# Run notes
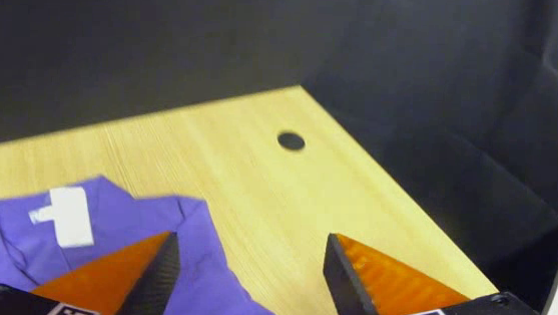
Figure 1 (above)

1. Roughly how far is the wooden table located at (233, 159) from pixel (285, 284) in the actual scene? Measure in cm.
24.4 centimetres.
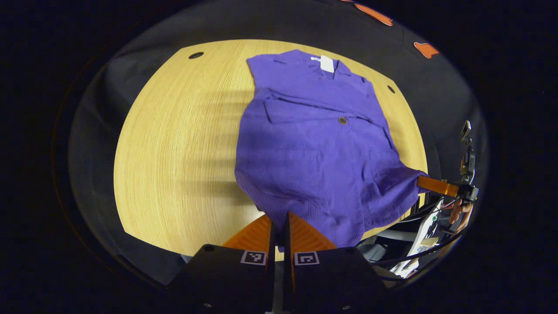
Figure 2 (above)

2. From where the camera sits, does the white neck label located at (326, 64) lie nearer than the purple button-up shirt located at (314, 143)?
No.
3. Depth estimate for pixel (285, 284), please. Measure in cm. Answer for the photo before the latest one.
39.4 centimetres.
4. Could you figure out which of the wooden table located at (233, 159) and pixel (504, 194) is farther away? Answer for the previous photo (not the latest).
Pixel (504, 194).
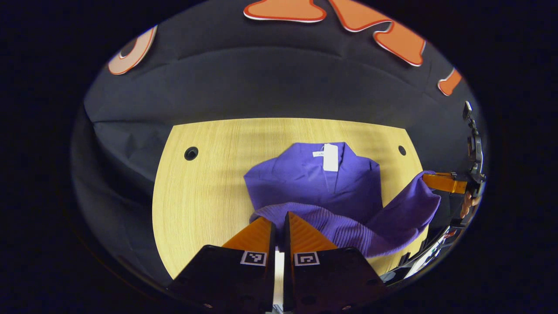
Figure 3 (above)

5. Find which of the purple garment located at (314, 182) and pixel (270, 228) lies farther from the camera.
The purple garment located at (314, 182).
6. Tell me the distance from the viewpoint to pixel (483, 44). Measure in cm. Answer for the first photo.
58.7 centimetres.
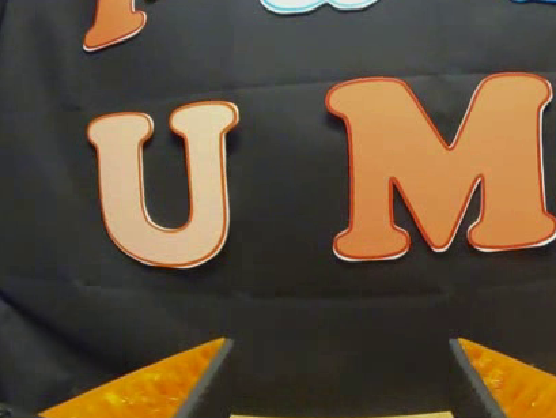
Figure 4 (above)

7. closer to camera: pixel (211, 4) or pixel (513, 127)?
Pixel (513, 127).
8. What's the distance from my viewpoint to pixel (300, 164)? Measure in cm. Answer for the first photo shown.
55.8 centimetres.
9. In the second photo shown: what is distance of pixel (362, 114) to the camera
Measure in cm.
31.6 centimetres.
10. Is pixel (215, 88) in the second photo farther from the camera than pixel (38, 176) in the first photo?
No.
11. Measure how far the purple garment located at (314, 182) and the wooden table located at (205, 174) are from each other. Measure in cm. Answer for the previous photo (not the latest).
34.1 centimetres.
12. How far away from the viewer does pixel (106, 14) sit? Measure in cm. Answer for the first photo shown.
30.2 centimetres.
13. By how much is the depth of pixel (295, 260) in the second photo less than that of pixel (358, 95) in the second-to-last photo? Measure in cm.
28.1 centimetres.
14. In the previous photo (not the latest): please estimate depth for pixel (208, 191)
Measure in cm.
37.8 centimetres.
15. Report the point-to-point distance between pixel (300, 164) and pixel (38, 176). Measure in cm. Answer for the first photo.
43.1 centimetres.
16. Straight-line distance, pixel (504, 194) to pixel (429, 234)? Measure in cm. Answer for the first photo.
58.9 centimetres.
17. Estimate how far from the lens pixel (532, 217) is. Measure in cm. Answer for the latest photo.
61.6 centimetres.
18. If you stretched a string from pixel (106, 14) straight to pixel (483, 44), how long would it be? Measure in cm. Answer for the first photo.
74.7 centimetres.
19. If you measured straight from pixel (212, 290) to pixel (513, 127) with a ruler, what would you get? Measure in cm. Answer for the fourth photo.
60.4 centimetres.
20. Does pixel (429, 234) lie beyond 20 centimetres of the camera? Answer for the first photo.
Yes.
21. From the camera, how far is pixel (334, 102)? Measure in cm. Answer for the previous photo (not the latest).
39.0 centimetres.
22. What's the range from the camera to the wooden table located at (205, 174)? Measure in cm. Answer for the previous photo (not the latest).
40.3 centimetres.
